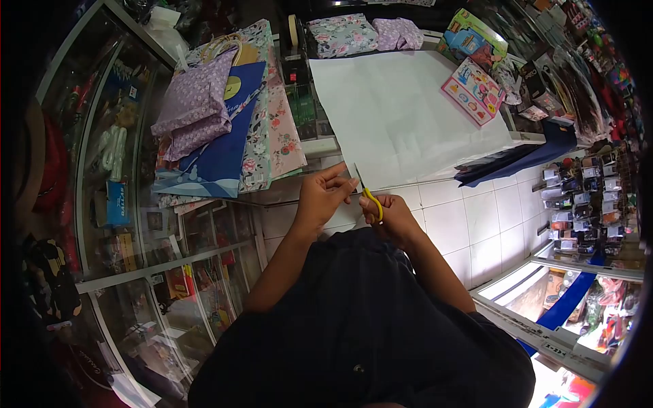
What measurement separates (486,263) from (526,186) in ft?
3.066

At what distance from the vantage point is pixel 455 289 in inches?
13.06

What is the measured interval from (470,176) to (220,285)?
1.502m

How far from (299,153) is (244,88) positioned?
0.712 feet

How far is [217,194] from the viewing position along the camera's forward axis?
1.206ft

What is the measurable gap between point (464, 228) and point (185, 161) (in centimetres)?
179.7

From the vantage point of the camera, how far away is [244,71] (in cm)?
40.0

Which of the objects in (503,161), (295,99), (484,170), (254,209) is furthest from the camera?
(254,209)

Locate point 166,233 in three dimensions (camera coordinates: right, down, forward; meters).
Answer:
(-0.635, 0.123, 0.592)

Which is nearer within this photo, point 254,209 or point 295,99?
point 295,99

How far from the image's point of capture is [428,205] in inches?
57.64

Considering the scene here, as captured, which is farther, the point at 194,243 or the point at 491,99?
the point at 194,243

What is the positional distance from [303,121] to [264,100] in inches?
8.72

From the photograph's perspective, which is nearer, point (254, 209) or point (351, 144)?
point (351, 144)

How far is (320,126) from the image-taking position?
59.1 centimetres

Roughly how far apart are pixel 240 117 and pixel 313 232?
285 mm

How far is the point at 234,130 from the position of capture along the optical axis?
382 millimetres

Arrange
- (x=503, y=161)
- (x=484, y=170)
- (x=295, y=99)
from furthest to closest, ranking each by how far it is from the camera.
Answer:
(x=484, y=170)
(x=503, y=161)
(x=295, y=99)

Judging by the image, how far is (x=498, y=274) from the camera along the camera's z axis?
1.411 metres

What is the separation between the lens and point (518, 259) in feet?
4.576

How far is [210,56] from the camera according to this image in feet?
1.360

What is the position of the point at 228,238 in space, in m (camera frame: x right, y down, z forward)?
(-0.583, 0.211, 1.038)

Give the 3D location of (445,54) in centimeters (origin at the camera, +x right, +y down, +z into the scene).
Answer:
(31.2, -40.7, 41.5)
